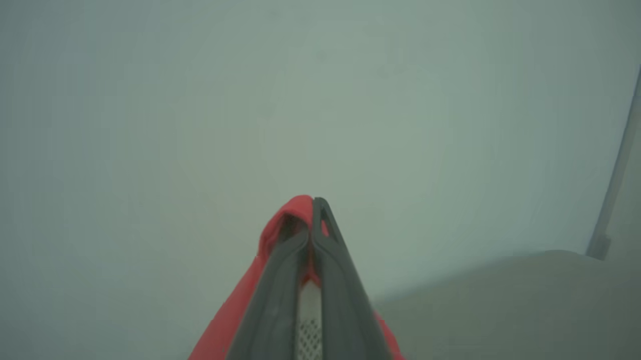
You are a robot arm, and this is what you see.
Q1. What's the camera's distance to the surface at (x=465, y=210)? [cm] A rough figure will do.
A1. 53

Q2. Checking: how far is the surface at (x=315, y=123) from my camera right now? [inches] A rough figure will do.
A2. 15

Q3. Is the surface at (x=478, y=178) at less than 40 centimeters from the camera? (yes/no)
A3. No

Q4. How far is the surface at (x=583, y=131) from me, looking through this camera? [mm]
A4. 562

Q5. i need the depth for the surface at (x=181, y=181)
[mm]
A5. 356

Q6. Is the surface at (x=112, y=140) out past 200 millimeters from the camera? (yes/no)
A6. Yes

